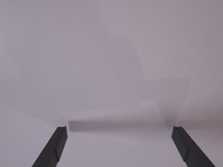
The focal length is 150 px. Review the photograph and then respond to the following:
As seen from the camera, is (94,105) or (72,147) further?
(72,147)

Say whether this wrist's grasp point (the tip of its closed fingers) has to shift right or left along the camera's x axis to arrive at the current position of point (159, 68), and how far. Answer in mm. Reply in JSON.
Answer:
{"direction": "right", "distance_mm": 33}

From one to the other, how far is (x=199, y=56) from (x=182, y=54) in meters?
0.015

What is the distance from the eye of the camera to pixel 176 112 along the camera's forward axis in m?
0.149

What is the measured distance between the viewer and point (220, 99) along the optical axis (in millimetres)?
144

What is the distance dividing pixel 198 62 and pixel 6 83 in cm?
16.8

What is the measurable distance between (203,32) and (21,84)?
15.9cm

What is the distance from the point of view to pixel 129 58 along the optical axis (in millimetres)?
125

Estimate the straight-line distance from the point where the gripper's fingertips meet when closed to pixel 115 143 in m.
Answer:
0.027

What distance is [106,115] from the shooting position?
0.489ft

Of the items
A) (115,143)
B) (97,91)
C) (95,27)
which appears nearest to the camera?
(95,27)

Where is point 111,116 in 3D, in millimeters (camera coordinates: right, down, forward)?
(0, 34, 150)

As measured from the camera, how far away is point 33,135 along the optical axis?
0.518 feet

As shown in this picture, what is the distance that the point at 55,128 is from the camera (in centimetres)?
15.5

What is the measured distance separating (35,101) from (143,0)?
0.413 feet

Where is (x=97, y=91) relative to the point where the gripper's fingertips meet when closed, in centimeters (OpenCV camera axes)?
(-2.1, -4.0, -1.1)

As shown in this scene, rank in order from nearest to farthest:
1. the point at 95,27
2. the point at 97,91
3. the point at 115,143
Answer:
the point at 95,27
the point at 97,91
the point at 115,143

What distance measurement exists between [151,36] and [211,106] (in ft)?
0.311

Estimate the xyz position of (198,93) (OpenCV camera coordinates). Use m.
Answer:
(0.082, 0.009, 0.141)

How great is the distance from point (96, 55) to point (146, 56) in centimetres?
4.2

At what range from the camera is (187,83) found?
0.446ft

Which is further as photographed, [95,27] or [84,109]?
[84,109]

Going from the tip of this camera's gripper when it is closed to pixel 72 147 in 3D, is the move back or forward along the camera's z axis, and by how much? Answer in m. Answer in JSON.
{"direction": "forward", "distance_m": 0.019}

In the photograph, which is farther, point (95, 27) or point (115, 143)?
point (115, 143)

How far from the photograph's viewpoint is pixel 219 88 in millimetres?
139

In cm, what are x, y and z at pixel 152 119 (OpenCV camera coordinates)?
(4.1, 3.7, 15.3)

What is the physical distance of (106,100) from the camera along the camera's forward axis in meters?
0.142
